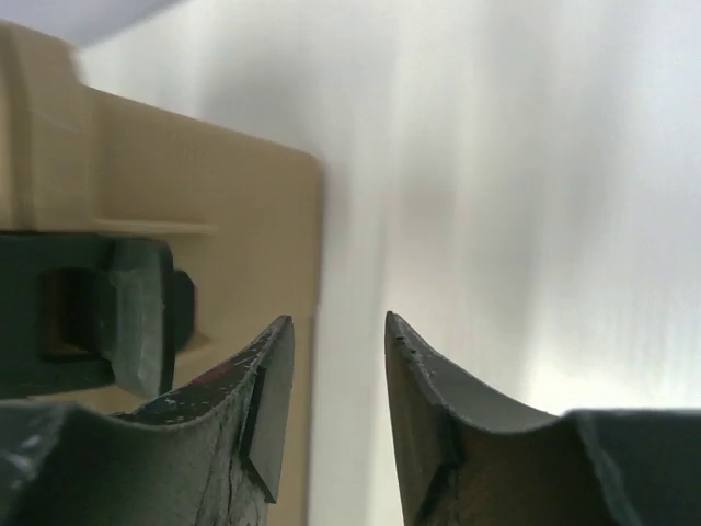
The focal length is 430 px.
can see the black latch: Yes.
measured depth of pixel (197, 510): 0.06 metres.
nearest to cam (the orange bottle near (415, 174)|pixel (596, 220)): Not in this picture.
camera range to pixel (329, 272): 0.28 metres.
